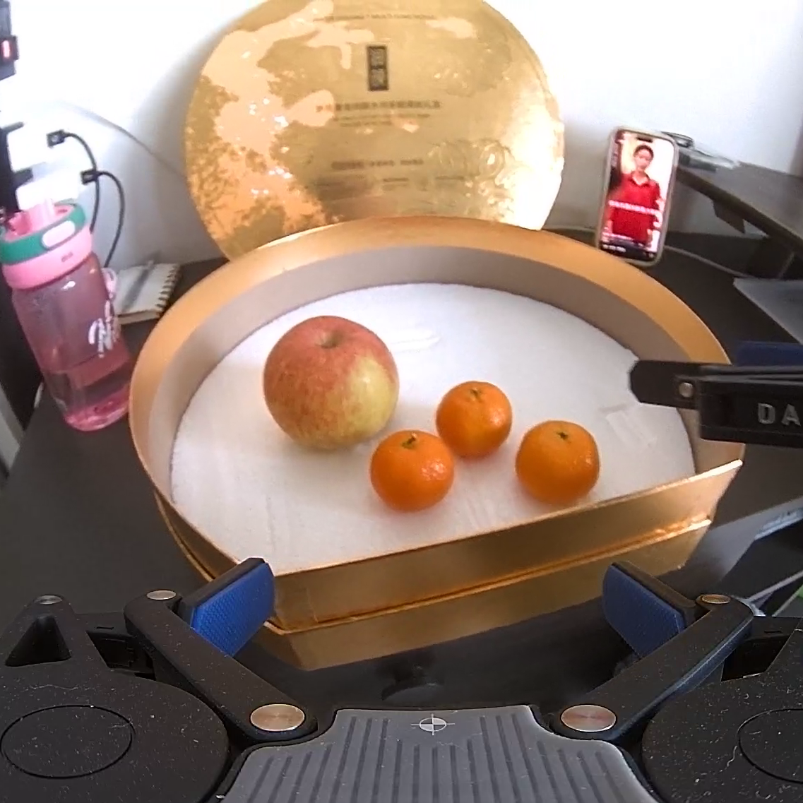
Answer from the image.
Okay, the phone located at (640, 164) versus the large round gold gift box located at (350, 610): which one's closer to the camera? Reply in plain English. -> Out of the phone located at (640, 164) and the large round gold gift box located at (350, 610), closest to the camera is the large round gold gift box.
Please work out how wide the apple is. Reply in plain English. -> The apple is roughly 0.077 meters across.
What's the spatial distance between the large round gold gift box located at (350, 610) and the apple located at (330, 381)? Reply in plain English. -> The straight-line distance between the large round gold gift box located at (350, 610) and the apple located at (330, 381) is 0.125 meters.
